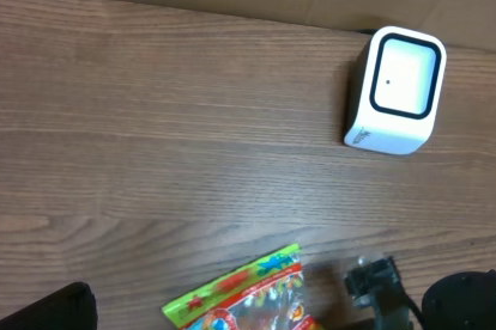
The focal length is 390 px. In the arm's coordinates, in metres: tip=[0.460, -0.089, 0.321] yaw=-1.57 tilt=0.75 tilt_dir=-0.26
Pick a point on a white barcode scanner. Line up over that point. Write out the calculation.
White barcode scanner: at (401, 60)
Going straight down, the gripper lands at: (219, 281)
Error right in the image: about 0.174 m
Error up in the image: about 0.231 m
Image right, in the arm's axes = (cos(yaw), sin(yaw)) = (cos(-1.57), sin(-1.57)) = (0.001, -1.000)
Image up, in the arm's axes = (-sin(yaw), cos(yaw)) = (1.000, 0.001)
Move = error right * image right + error up * image up = 0.174 * (0.001, -1.000) + 0.231 * (1.000, 0.001) = (0.231, -0.174) m
Goal = tip + move = (0.460, -0.089) + (0.231, -0.174) = (0.691, -0.263) m
Length of the move = sqrt(0.231^2 + (-0.174)^2) = 0.289 m
Already lined up (within 0.02 m)? 0.289 >= 0.02, so no
